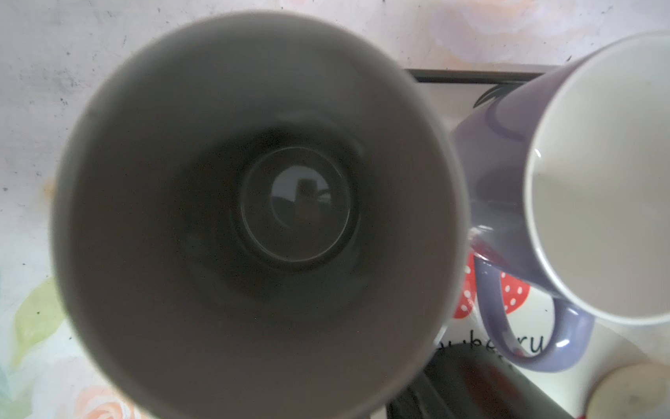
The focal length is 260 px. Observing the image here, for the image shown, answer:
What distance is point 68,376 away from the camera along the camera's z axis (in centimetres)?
16.3

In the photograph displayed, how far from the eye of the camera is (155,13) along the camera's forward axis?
152 millimetres

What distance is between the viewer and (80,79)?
0.15 meters

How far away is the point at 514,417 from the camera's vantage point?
0.13 meters

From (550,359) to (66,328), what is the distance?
0.26m

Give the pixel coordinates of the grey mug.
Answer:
(257, 228)

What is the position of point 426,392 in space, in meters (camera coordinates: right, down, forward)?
(0.023, 0.044, 0.069)

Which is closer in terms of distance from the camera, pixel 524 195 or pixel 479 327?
pixel 524 195

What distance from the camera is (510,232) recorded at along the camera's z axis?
94mm

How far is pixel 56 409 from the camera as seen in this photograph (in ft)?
0.54

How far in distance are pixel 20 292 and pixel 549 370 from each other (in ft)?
0.93

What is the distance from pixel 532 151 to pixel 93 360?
4.71 inches

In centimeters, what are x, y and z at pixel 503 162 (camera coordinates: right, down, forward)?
(5.8, -1.5, 9.3)

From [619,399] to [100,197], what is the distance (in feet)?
0.92

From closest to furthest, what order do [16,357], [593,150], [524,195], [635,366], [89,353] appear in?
[89,353], [524,195], [593,150], [16,357], [635,366]

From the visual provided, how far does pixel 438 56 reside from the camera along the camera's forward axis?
169 mm

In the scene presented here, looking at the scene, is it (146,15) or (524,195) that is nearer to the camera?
(524,195)

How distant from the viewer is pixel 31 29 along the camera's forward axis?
147 mm
